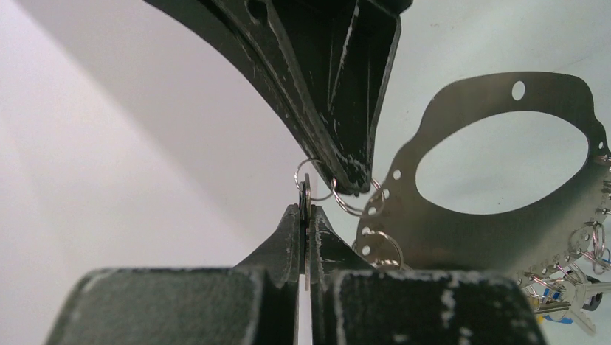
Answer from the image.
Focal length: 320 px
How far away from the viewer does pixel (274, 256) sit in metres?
about 0.086 m
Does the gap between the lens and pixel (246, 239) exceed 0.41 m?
yes
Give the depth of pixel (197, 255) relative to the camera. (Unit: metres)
about 0.691 m
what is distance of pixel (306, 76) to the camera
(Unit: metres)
about 0.124 m
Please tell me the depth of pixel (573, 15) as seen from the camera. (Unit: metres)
about 0.307 m
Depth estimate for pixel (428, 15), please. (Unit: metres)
about 0.512 m
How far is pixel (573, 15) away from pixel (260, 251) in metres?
about 0.395 m
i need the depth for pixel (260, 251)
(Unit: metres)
about 0.091 m
